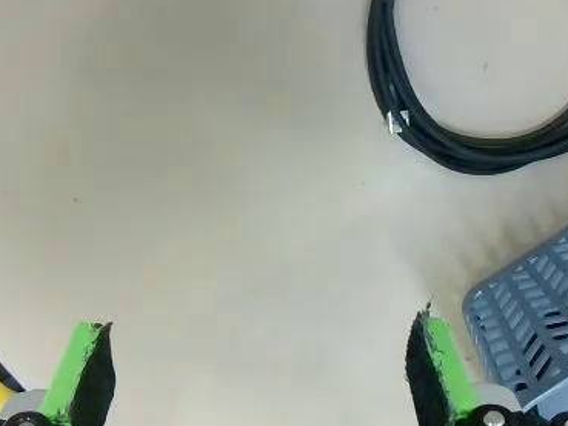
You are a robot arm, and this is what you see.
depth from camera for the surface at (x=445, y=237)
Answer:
33.4 centimetres
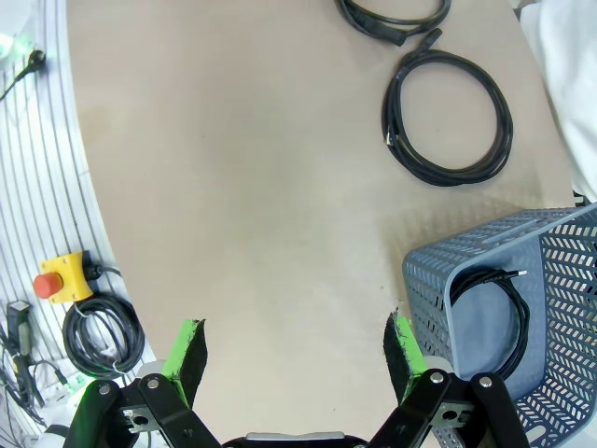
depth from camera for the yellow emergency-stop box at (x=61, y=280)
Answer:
42.9 centimetres
